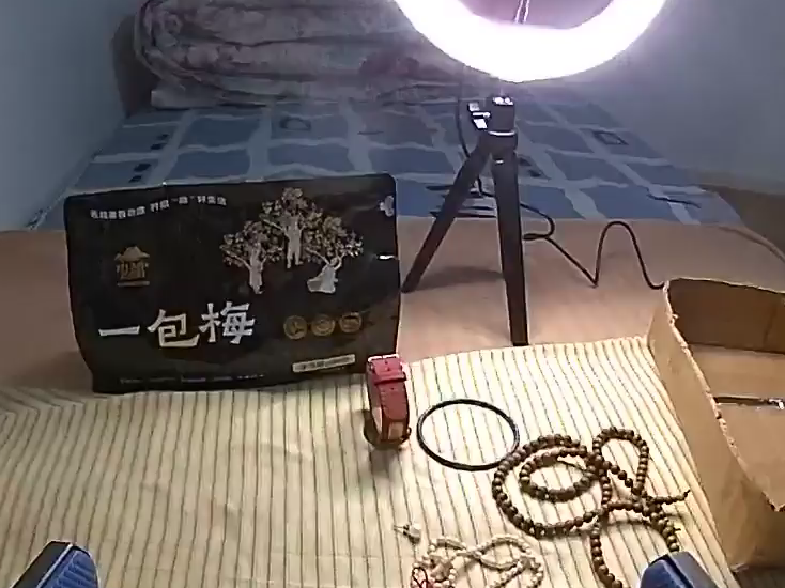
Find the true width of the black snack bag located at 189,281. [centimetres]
The black snack bag located at 189,281 measures 14.4 cm across.
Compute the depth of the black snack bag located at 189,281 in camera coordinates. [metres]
Measured from the camera, the black snack bag located at 189,281 is 0.445 m away.
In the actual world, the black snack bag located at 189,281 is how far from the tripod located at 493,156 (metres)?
In the real scene, the black snack bag located at 189,281 and the tripod located at 493,156 are separated by 0.256 m, point to point.
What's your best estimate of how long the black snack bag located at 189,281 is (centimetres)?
The longest measurement of the black snack bag located at 189,281 is around 23.3 cm.
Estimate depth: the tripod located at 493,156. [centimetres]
The tripod located at 493,156 is at a depth of 50.3 cm.
